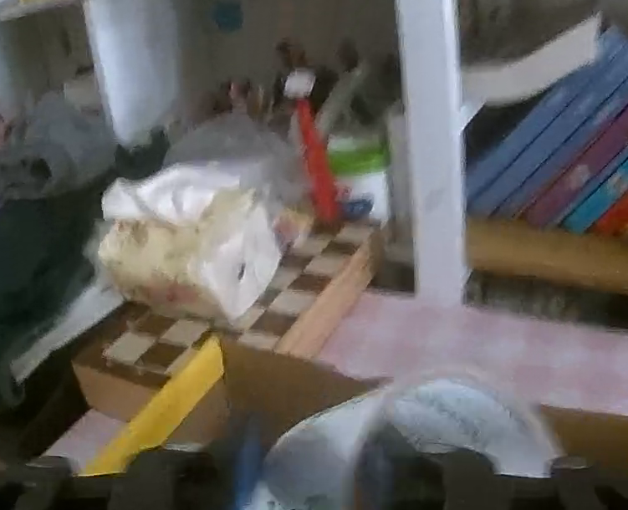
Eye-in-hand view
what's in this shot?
A blurry, cluttered scene with a wrapped bundle on a checkered wooden board, a cardboard box holding a roll of tape or similar in front, a pink checked surface, and a shelf of leaning books at right.
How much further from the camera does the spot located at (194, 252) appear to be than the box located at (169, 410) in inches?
About 6.0 inches.
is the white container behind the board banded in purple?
No, the band is green.
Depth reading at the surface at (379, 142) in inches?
About 24.9 inches.
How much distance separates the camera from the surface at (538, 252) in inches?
About 21.5 inches.
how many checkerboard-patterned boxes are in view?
There is one checkerboard-patterned box.
